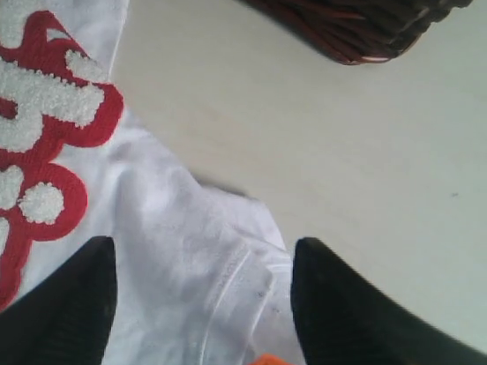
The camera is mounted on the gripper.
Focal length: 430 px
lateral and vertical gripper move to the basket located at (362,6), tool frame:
right by 7.7 centimeters / up by 6.4 centimeters
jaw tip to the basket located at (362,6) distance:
15.7 centimeters
